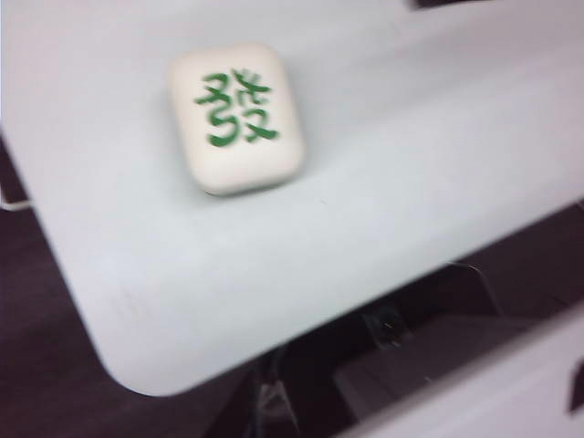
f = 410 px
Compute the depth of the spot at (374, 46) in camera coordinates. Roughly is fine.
37 cm.

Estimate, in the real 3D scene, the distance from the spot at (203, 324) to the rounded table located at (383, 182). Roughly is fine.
19 cm.

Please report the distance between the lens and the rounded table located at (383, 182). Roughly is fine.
36 cm.

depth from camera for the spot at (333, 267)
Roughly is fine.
34 cm.

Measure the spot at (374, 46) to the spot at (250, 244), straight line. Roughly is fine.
21 cm.

